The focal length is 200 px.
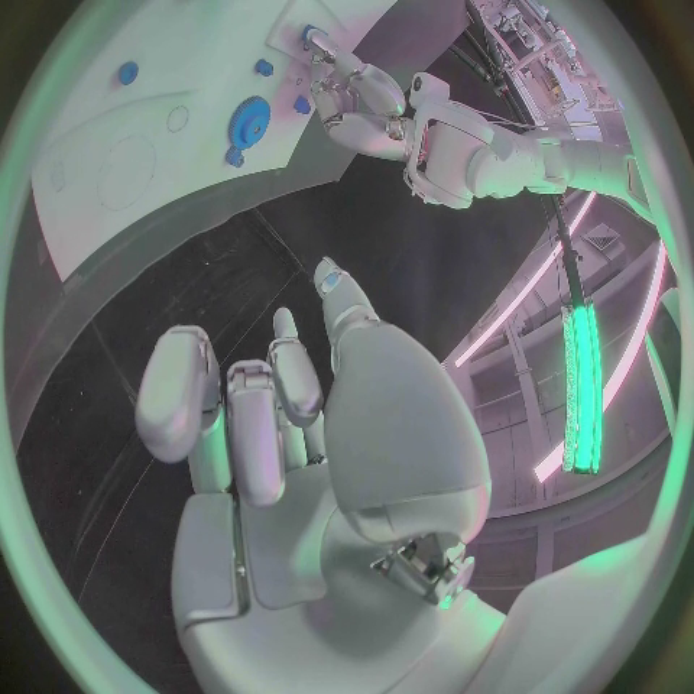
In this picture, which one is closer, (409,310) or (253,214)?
(253,214)

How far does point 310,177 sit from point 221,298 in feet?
1.71

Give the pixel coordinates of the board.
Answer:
(130, 161)

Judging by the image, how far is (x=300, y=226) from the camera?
0.86m

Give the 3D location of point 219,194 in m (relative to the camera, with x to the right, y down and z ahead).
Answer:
(-0.189, -0.191, 0.235)

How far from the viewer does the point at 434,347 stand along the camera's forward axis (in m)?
1.18

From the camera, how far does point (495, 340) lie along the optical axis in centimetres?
236.6

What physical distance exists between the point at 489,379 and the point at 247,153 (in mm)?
3313

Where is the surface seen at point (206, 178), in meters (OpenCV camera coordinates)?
(-0.178, -0.179, 0.185)

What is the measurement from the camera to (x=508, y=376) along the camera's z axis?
2.19 meters

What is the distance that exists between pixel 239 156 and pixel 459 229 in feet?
3.45

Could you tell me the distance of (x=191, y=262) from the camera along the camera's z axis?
0.63 m

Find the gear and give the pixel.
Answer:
(249,117)

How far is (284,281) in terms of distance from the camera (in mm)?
850

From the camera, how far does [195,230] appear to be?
9.57 inches

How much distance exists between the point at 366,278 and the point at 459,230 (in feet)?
1.81

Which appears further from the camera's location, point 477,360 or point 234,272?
point 477,360

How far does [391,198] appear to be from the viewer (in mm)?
819

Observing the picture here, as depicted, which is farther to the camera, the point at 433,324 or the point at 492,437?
the point at 492,437
